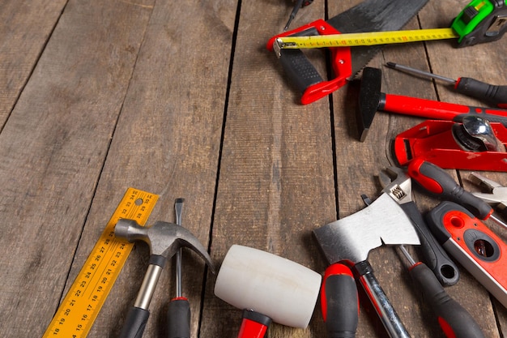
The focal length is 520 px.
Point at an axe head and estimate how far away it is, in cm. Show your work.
Location: (366, 232)
Endpoints: (320, 246), (408, 218)
Apparent span = √((408 - 320)² + (246 - 218)²) = 92 px
Physical span ≈ 10.4 cm
Distance = focal length · physical span / apparent span = 520 · 10.4 / 92 = 58.8 cm
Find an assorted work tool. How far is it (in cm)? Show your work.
Location: (426, 237)
Endpoints: (387, 168), (453, 284)
Apparent span = √((453 - 387)² + (284 - 168)²) = 133 px
Physical span ≈ 15.2 cm
Distance = focal length · physical span / apparent span = 520 · 15.2 / 133 = 59.4 cm
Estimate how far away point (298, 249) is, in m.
0.600
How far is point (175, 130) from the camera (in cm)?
68.7
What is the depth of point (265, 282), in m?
0.521
